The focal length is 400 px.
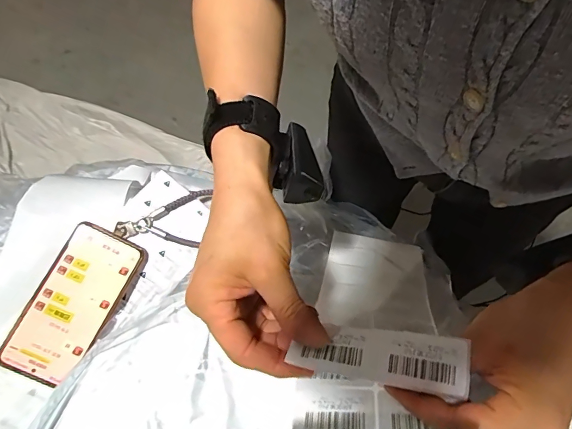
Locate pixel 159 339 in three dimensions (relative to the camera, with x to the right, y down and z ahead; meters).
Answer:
(-0.126, 0.125, 0.405)

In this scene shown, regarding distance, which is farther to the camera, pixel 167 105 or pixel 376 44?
pixel 167 105

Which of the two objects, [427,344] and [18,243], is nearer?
[427,344]

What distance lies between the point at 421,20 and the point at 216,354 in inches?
13.50

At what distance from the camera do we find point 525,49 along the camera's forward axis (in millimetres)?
173

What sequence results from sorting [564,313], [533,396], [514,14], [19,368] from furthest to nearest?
[19,368] → [564,313] → [533,396] → [514,14]

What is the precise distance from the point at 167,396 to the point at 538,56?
0.395 meters

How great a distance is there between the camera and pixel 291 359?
9.50 inches

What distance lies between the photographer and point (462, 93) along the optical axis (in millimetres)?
210

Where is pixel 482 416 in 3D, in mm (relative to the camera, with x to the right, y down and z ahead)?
(101, 104, 201)

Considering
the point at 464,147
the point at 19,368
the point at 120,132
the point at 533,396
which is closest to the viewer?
the point at 533,396

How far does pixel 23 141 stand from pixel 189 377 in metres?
1.329

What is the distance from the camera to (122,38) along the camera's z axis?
175.0 cm

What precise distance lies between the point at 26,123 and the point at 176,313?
1.329 metres

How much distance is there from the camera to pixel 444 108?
0.231 meters

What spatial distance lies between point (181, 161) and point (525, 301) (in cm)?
119.9

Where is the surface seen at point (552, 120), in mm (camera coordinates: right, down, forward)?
(128, -45, 190)

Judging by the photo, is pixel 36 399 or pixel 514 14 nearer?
pixel 514 14

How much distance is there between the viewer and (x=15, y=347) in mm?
411

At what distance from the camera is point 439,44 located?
19.1 centimetres

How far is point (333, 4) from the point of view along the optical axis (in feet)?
0.681

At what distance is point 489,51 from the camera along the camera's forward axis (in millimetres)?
181

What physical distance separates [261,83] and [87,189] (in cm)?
27.6
